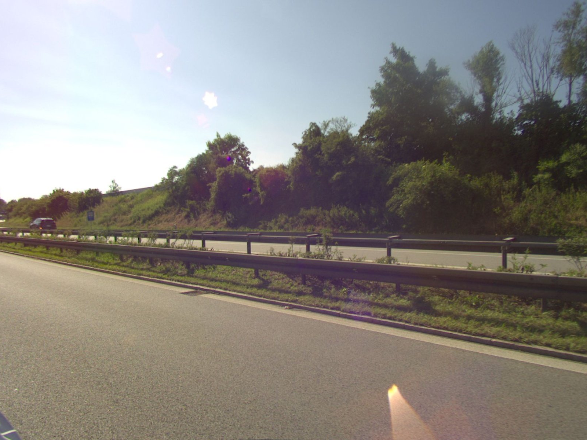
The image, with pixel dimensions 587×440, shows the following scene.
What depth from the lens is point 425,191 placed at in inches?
848

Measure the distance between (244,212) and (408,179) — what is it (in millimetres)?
16329

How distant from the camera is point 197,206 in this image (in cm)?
4241

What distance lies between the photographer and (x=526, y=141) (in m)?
22.3

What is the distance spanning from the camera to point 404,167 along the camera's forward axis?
24359 mm

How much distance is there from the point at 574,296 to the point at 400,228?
63.5 ft

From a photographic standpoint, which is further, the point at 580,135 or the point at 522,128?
the point at 522,128

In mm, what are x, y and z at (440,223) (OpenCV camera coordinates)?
(8724, 210, 22441)

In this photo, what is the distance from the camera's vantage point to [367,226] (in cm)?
2498

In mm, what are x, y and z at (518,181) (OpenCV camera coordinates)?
(13020, -2185, 22179)

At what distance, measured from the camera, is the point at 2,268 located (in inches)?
505

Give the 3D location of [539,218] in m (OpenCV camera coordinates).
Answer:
(12.46, -0.09, 19.57)

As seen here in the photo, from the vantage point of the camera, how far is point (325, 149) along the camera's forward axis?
2869cm

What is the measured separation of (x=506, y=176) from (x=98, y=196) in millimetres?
67692

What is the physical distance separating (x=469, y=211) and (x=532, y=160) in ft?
16.9

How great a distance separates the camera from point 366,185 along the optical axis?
26.9 meters

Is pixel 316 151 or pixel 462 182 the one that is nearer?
pixel 462 182

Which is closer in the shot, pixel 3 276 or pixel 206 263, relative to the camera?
pixel 206 263

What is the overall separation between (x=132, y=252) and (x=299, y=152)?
2159 cm

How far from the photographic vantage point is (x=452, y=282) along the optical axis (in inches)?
215

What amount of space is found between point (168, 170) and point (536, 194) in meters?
40.8

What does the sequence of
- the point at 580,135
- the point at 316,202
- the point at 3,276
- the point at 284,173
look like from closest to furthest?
the point at 3,276, the point at 580,135, the point at 316,202, the point at 284,173

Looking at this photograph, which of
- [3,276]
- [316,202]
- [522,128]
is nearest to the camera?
[3,276]
